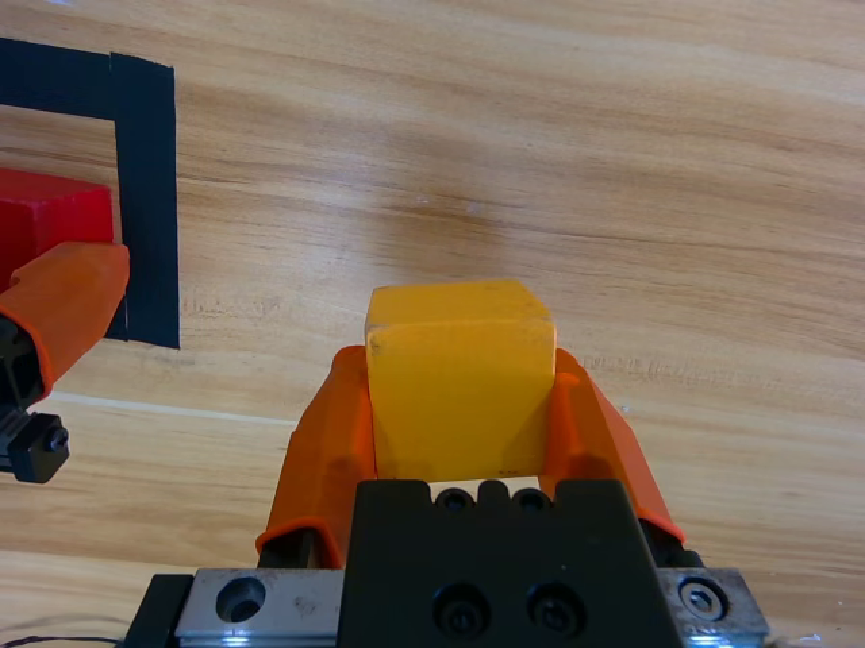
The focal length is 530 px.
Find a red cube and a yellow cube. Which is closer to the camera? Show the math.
Red cube: pixel (46, 209), depth ≈ 15.4 cm
Yellow cube: pixel (461, 354), depth ≈ 11.3 cm
Comparison: 11.3 < 15.4
Closer: yellow cube
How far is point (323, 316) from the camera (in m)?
0.207
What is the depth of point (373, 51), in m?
0.170
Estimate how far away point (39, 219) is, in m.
0.152
